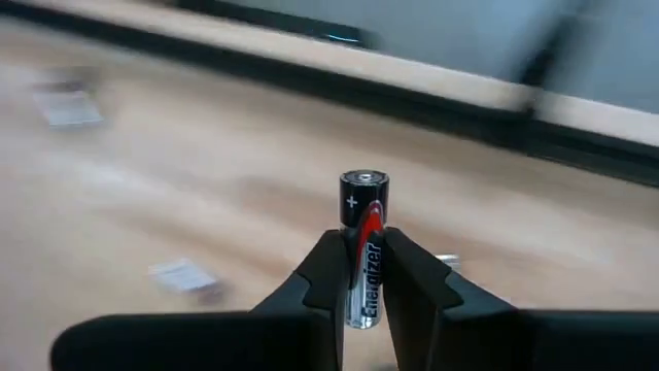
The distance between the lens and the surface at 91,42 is 295 mm.
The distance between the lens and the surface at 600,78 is 216 mm.
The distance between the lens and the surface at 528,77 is 228 mm.
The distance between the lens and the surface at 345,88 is 235 mm.
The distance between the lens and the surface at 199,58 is 264 mm.
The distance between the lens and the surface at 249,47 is 246 mm.
